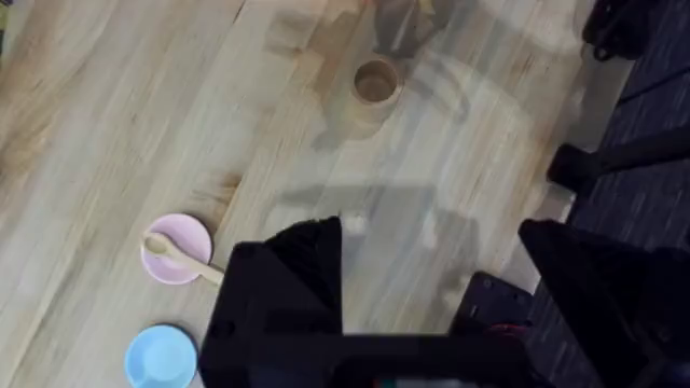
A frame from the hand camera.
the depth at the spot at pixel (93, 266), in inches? About 17.7 inches from the camera.
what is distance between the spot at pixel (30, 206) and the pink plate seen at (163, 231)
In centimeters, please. Close to 16.2 centimeters.
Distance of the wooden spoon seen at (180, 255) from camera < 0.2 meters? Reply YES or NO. NO.
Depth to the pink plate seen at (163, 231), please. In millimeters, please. 445 millimeters from the camera.
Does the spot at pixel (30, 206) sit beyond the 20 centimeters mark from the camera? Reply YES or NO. YES.
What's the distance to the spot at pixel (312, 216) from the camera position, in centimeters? About 45.2 centimeters.
